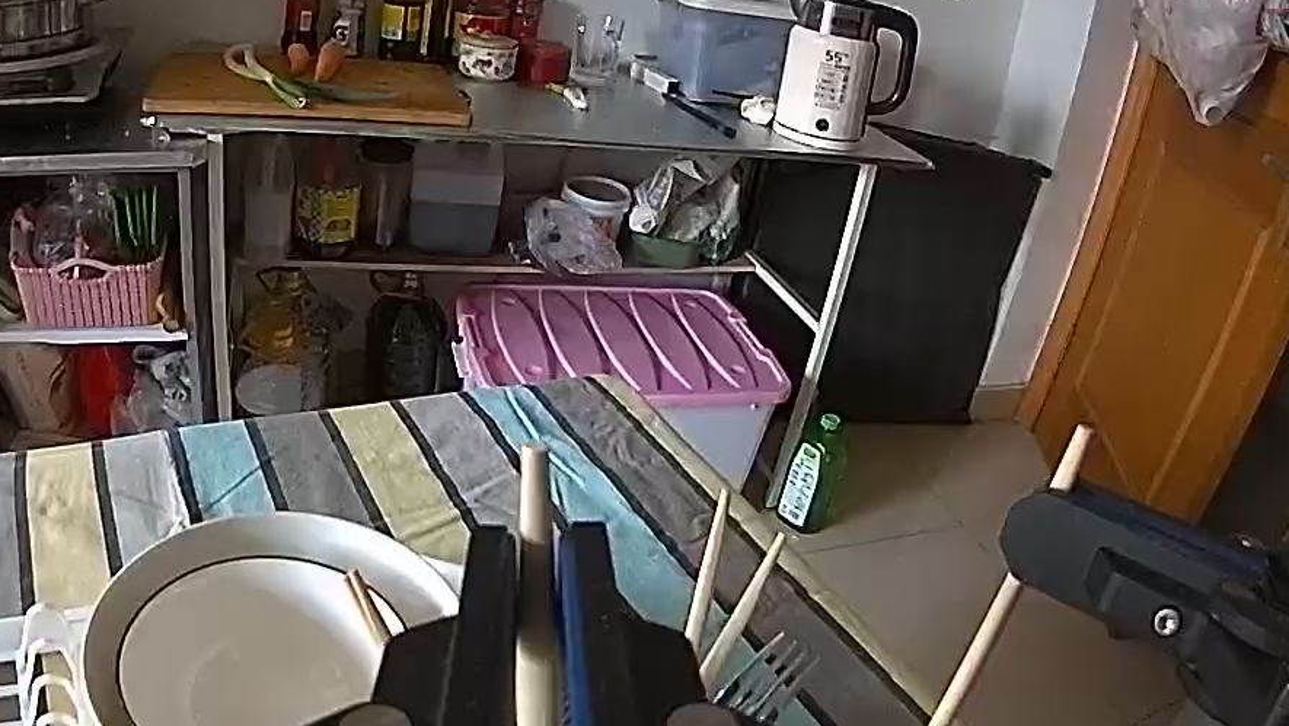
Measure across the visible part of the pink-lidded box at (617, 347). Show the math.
Physical span ~ 57.6 cm
Edges: (465, 290), (774, 407)
Span in the image = sqrt((774 - 465)**2 + (407 - 290)**2) = 330 px
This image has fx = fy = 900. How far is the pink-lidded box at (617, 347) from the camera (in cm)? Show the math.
Depth = focal length * physical span / span in the image = 900 * 57.6 / 330 = 157.1 cm
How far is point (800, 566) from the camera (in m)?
0.510
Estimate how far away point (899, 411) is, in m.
1.975
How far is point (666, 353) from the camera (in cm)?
149.9
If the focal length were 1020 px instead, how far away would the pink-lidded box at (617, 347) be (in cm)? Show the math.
Depth = focal length * physical span / span in the image = 1020 * 57.6 / 330 = 178.0 cm
